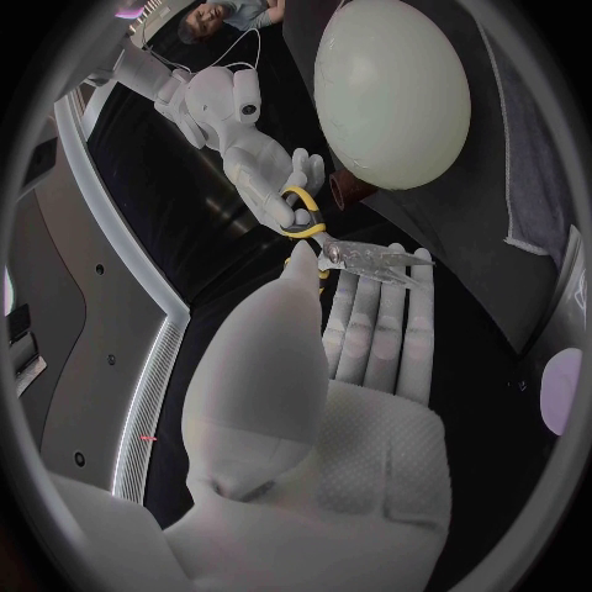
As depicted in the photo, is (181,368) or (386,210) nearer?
(386,210)

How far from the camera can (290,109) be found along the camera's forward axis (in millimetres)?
805

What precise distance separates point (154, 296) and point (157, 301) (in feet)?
0.151

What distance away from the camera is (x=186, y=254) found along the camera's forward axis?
128.8 centimetres

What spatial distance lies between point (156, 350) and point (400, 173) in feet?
5.526

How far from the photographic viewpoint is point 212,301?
1446 mm

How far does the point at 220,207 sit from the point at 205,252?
14.17 inches

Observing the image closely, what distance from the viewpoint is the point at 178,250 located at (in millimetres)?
1257

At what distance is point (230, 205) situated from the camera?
112.4 centimetres

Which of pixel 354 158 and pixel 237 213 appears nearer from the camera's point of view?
pixel 354 158

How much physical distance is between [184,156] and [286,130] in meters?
0.741

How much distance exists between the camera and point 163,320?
1.256m

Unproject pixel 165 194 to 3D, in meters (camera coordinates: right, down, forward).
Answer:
(-1.044, -0.648, 0.984)

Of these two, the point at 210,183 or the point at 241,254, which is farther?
the point at 241,254

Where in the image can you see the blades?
(374, 258)

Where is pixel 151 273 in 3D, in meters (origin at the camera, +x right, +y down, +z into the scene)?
(-1.414, -0.177, 1.236)

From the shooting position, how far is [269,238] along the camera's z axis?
1295 mm

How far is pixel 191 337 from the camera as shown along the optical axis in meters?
1.284

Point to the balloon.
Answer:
(394,90)
